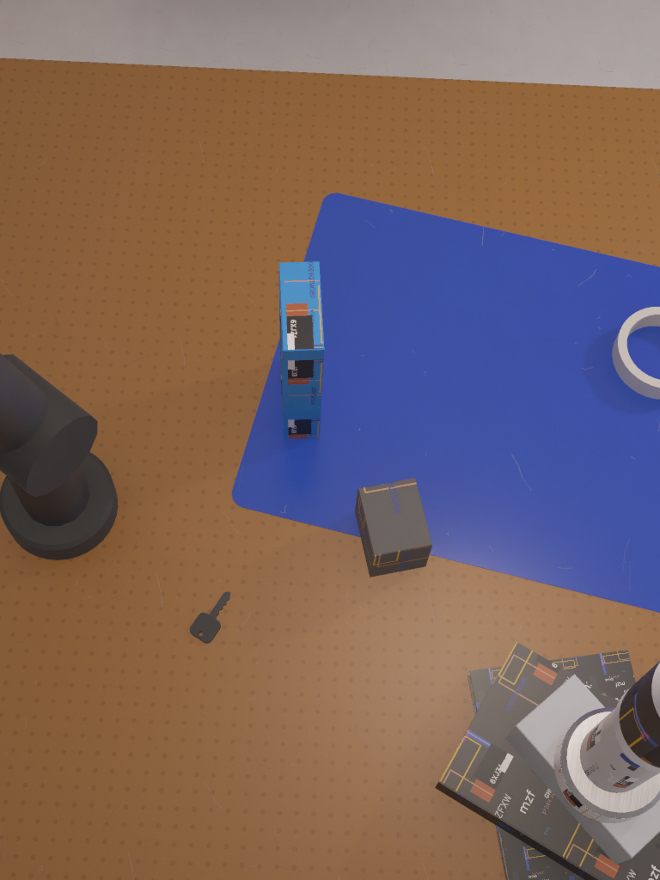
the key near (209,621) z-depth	1.1 metres
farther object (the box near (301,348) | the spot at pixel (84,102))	the spot at pixel (84,102)
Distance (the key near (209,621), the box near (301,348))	0.3 metres
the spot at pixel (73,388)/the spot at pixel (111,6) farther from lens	the spot at pixel (111,6)
